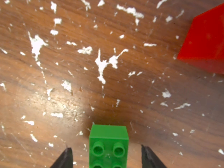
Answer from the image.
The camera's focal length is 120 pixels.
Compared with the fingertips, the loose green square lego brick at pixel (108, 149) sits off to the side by 0.003 m right.
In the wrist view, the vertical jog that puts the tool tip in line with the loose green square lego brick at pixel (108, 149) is 0.004 m up.
